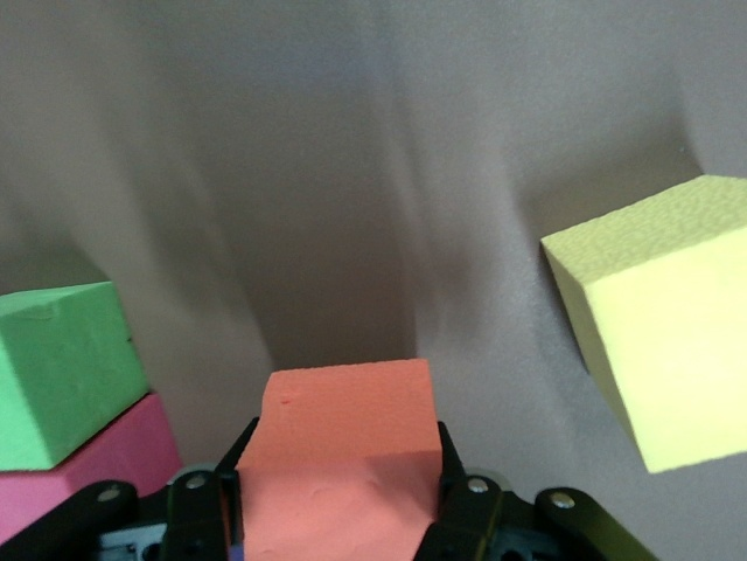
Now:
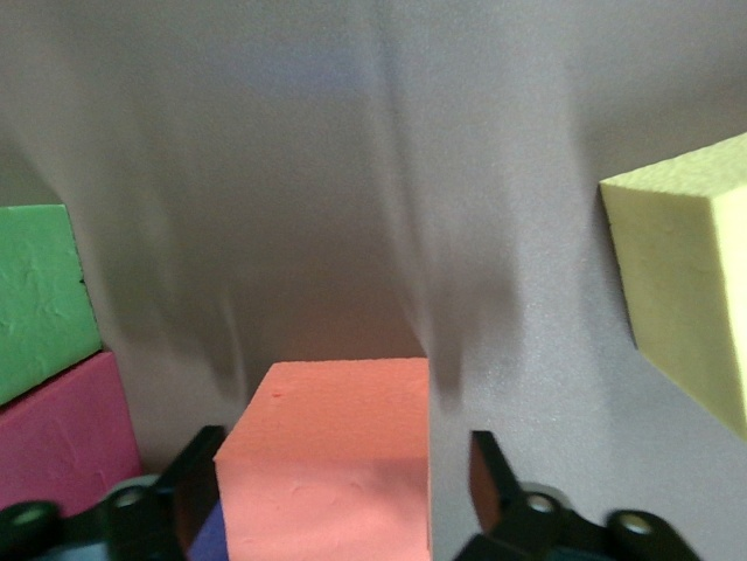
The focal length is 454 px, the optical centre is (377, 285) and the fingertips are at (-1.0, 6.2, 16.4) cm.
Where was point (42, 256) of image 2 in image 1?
[98, 326]
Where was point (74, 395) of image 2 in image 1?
[130, 432]
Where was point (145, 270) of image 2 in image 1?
[180, 324]
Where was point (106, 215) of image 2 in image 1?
[146, 283]
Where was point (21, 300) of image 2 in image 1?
[85, 364]
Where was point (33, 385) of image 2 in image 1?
[99, 428]
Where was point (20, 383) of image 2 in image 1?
[89, 429]
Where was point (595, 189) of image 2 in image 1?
[538, 245]
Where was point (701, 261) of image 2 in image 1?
[592, 326]
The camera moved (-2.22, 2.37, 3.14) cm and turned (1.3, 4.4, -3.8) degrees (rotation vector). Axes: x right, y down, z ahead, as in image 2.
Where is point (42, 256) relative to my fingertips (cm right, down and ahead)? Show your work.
In image 1: (98, 326)
Lens distortion: small
With the camera's turn undone = (98, 326) rotated by (-1.3, -4.4, 3.8) degrees = (44, 318)
Parallax in y = 318 - 256 = 62 px
Pixels from centre = 318 - 285 = 33 px
Depth = (focal length * move down - pixels from centre * move ahead) / parallax = (454 * 2.37 - 33 * 3.14) / 62 = (1075.98 - 103.62) / 62 = 972.36 / 62 = 15.7 cm
Right of the camera = (x - centre x) * depth / focal length = (42 - 377) * 15.7 / 454 = -11.6 cm
Down from the camera = (y - centre y) * depth / focal length = (256 - 285) * 15.7 / 454 = -1.0 cm
Offset = (right, down, depth) - fingertips = (-11.6, -1.0, 15.7) - (-1.0, 6.2, 16.4) = (-10.6, -7.2, -0.7) cm
Between the fingers? no
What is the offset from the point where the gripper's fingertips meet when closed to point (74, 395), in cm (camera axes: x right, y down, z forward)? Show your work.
In image 1: (130, 432)
Lens distortion: small
With the camera's turn undone = (130, 432) rotated by (-1.3, -4.4, 3.8) degrees = (70, 432)
Parallax in y = 432 - 395 = 37 px
Pixels from centre = 432 - 285 = 147 px
Depth = (focal length * move down - pixels from centre * move ahead) / parallax = (454 * 2.37 - 147 * 3.14) / 37 = (1075.98 - 461.58) / 37 = 614.4 / 37 = 16.6 cm
Right of the camera ≈ -11.2 cm
Down from the camera ≈ 4.1 cm
Offset = (right, down, depth) - fingertips = (-11.2, 4.1, 16.6) - (-1.0, 6.2, 16.4) = (-10.2, -2.1, 0.2) cm
Between the fingers? no
